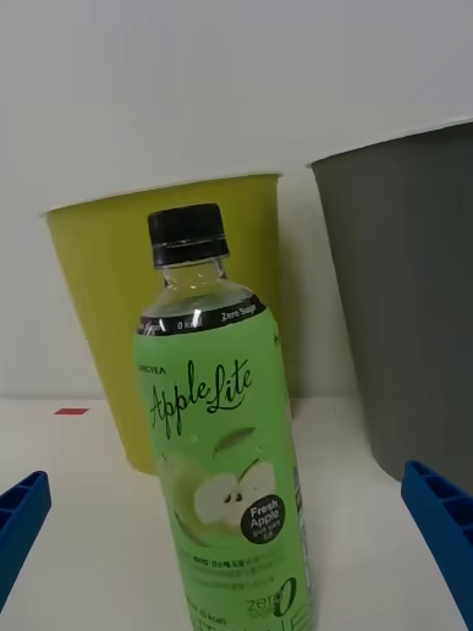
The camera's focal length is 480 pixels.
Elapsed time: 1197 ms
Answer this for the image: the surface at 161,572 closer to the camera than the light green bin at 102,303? Yes
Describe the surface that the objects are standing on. a plain white surface
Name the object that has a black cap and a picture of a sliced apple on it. a drink bottle
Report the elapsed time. 1197 ms
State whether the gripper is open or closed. The gripper is open.
